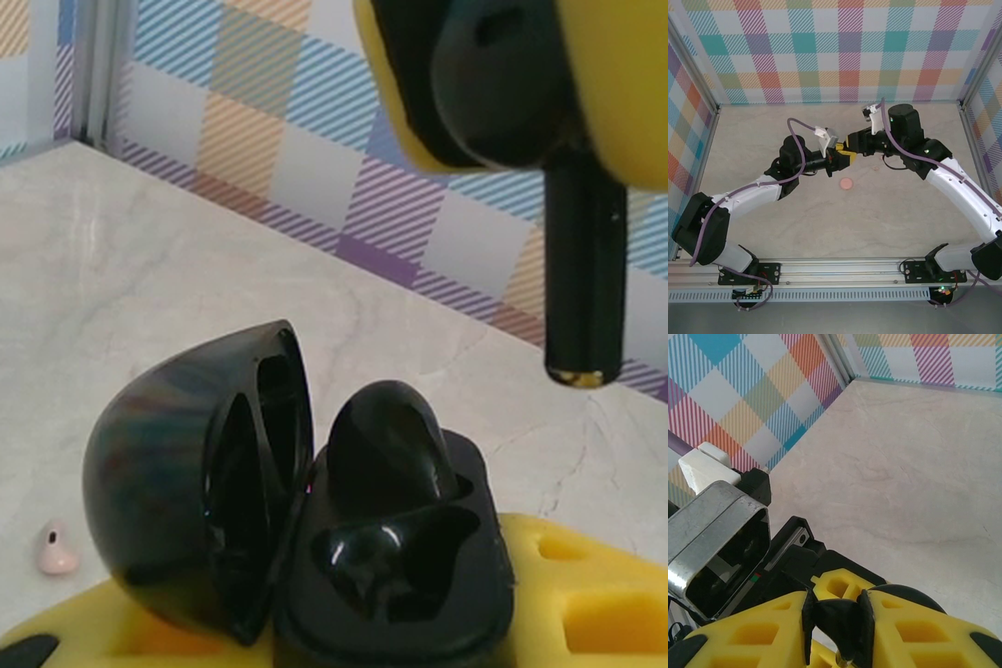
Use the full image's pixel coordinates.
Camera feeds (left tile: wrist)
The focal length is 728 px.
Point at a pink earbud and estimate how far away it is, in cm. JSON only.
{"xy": [54, 550], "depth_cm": 34.0}
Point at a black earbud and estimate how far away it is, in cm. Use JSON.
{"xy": [585, 275], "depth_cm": 5.1}
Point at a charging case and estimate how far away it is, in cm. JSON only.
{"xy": [390, 596], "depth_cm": 6.1}
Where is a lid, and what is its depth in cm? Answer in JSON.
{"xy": [192, 460], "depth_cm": 5.4}
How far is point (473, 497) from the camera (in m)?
0.07
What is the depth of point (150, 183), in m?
0.69
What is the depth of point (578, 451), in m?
0.54
